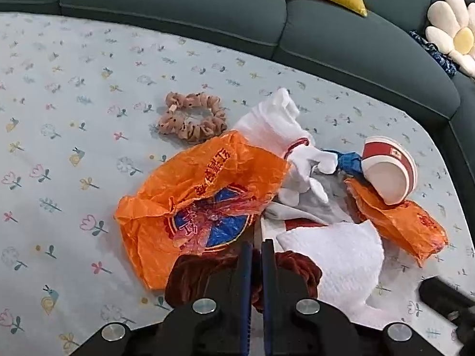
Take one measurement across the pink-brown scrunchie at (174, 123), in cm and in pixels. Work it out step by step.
Physical size ≈ 7.0 cm
Edge pixels: (161, 117), (225, 117)
Apparent size = 225 − 161 = 64 px
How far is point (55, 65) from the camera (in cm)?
30.7
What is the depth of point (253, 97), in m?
0.38
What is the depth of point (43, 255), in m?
0.18
